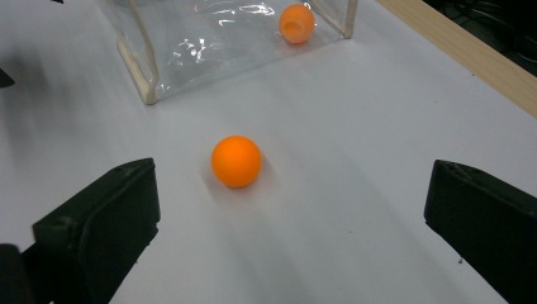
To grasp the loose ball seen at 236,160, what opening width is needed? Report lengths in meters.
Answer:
0.038 meters
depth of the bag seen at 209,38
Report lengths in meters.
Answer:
0.322 meters
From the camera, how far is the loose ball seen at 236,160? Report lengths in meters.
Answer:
0.201 meters
